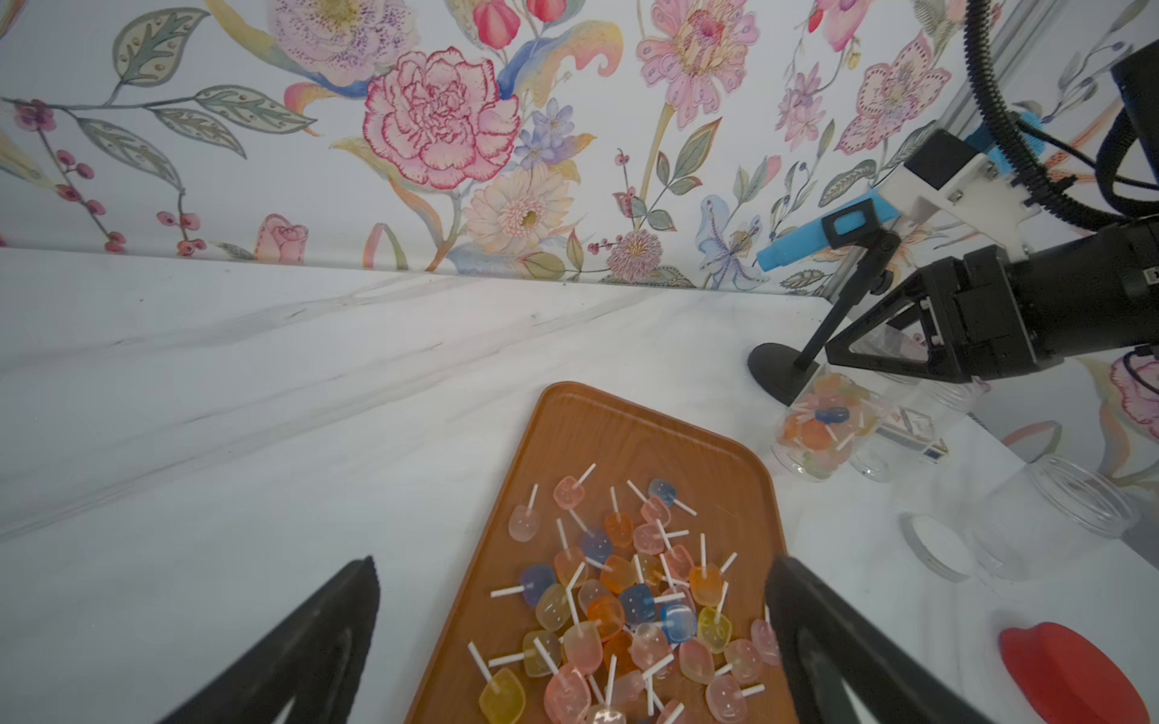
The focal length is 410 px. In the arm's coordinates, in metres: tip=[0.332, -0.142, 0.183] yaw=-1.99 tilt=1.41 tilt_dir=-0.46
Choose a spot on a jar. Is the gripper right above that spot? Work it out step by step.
Jar: at (815, 433)
Where the gripper would land: below the image
Gap right in the image ≈ 0.236 m
Gap up in the image ≈ 0.191 m
Image right, in the arm's axes = (cos(yaw), sin(yaw)) = (cos(-1.99), sin(-1.99)) = (-0.407, -0.913)
Image up, in the arm's axes = (-sin(yaw), cos(yaw)) = (0.913, -0.407)
Move = gap right × image right + gap up × image up = 0.236 × (-0.407, -0.913) + 0.191 × (0.913, -0.407) = (0.078, -0.293) m
New position = tip + move = (0.332, -0.142) + (0.078, -0.293) = (0.410, -0.435) m
Length of the move = √(0.078² + (-0.293)²) = 0.303 m
Lined up (within 0.02 m)? 0.303 ≥ 0.02, so no
